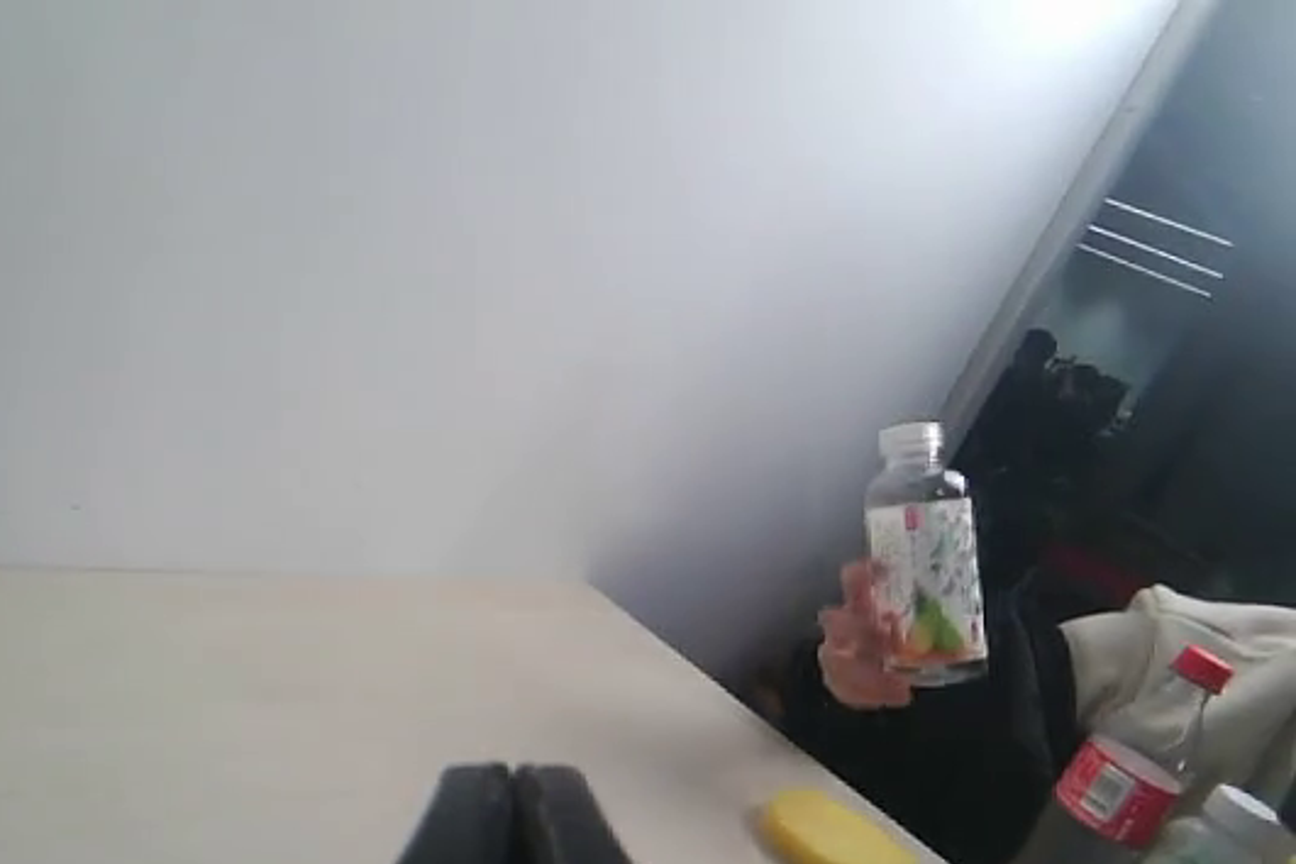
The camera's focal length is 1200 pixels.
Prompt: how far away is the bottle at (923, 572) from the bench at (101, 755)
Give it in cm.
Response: 49.0cm.

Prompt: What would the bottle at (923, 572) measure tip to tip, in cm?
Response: 16.8cm.

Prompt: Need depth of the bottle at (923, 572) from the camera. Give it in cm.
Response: 74.6cm.

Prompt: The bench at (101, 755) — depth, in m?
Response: 0.608m.

